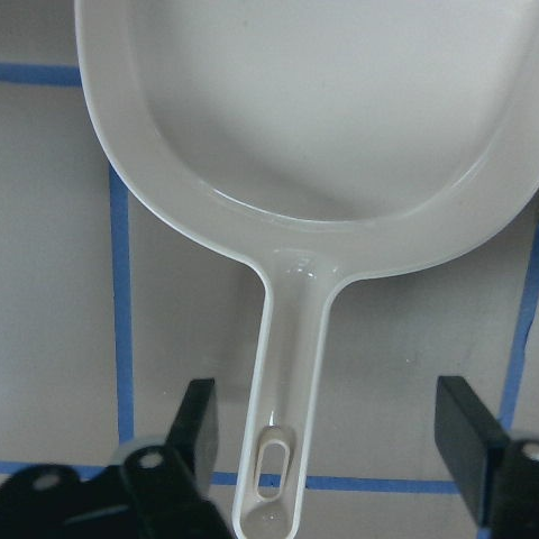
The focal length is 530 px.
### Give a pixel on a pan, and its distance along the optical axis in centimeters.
(x=337, y=101), 27 cm

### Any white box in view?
Nope

